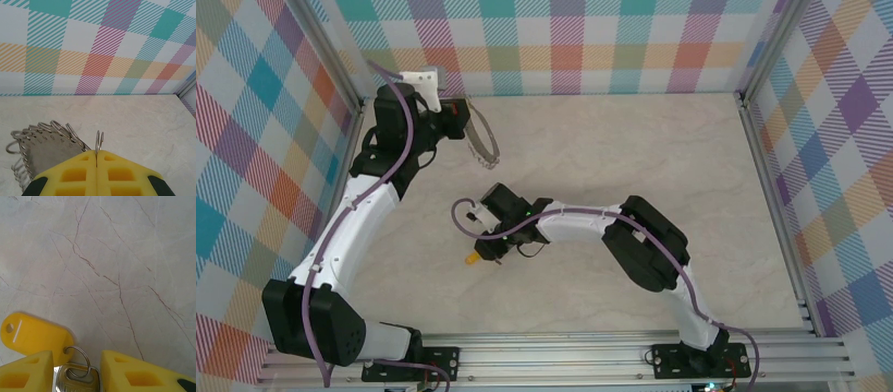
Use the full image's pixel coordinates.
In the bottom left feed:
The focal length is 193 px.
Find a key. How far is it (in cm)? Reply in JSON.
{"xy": [76, 387], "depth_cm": 10.1}
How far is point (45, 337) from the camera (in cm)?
10.9
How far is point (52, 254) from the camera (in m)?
0.117
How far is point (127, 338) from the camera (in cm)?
9.8
